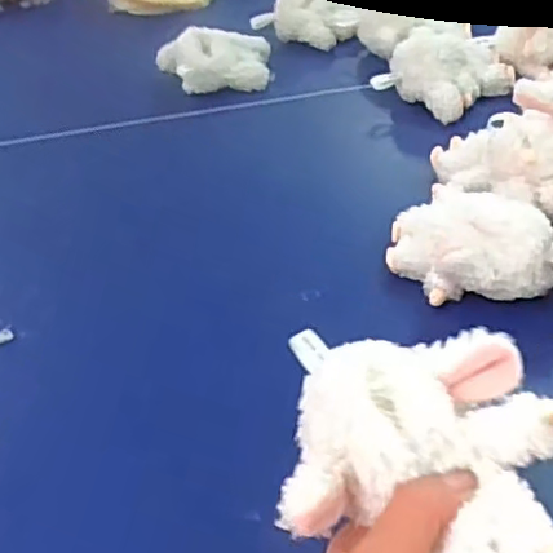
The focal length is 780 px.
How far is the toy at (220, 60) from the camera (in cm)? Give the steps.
Endpoints: (155, 60), (268, 60)
Real span ≈ 12.5 cm
Apparent span = 268 - 155 = 113 px
Distance = focal length · real span / apparent span = 780 · 12.5 / 113 = 86.3 cm
